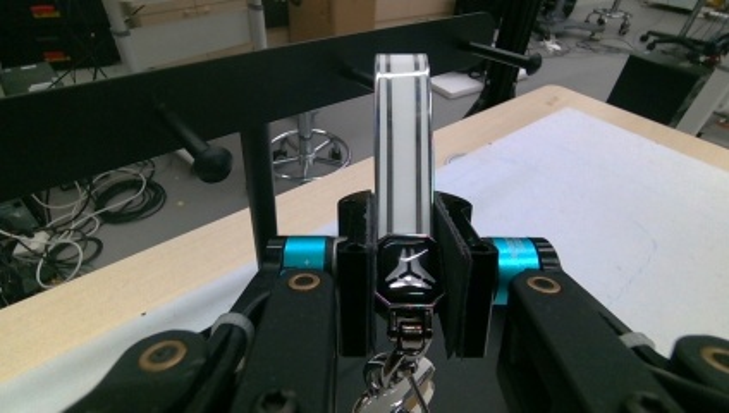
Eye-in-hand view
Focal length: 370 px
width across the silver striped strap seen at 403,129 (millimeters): 15
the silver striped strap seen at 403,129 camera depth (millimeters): 103
